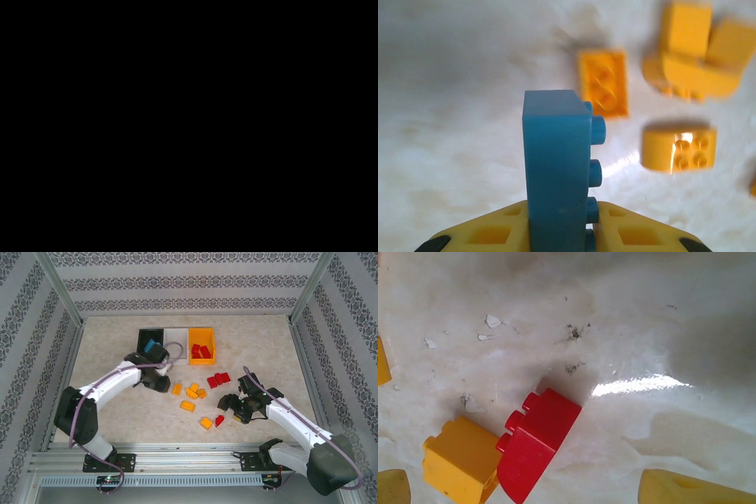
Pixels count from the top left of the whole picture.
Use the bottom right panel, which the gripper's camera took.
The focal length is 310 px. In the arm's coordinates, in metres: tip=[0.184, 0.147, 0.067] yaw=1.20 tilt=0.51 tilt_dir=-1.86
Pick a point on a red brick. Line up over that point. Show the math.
Red brick: at (536, 442)
Going straight down, the gripper lands at: (587, 392)
Offset right in the image ~ -0.009 m
Offset up in the image ~ -0.010 m
Image right, in the arm's axes = (cos(yaw), sin(yaw)) = (cos(1.20), sin(1.20)) = (0.362, 0.932)
Image up, in the arm's axes = (-sin(yaw), cos(yaw)) = (-0.932, 0.362)
Move = offset right * image right + offset up * image up = -0.009 * (0.362, 0.932) + (-0.010) * (-0.932, 0.362) = (0.006, -0.012) m
New position = tip + move = (0.184, 0.147) + (0.006, -0.012) = (0.190, 0.135) m
Length of the move = sqrt(0.006**2 + (-0.012)**2) = 0.013 m
Lined up before the move (within 0.02 m)? 0.013 < 0.02, so yes
